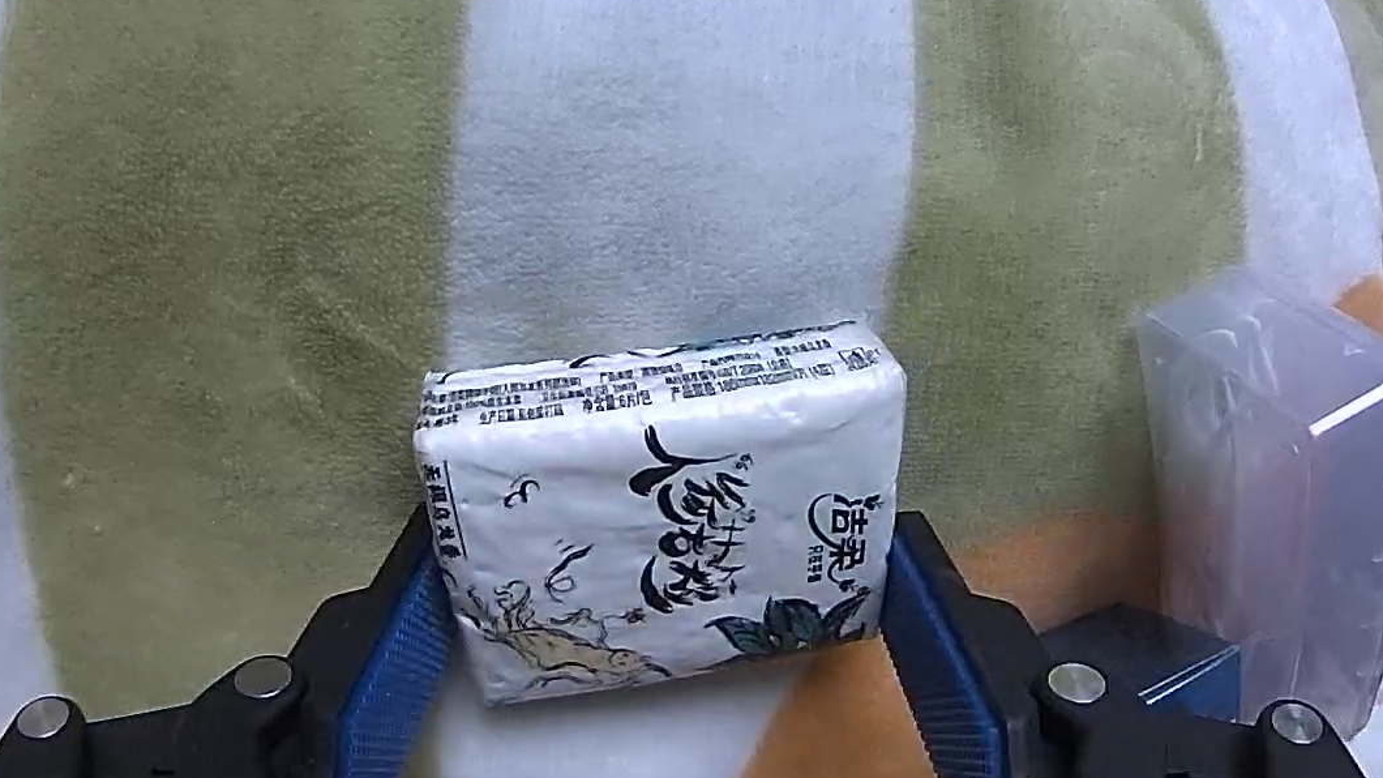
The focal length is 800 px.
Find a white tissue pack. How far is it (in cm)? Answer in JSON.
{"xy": [660, 509], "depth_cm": 9.5}
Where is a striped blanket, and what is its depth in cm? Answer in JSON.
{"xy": [217, 111], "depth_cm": 10.5}
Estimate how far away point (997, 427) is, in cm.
11.8
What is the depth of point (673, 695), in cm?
11.0
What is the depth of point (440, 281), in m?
0.112
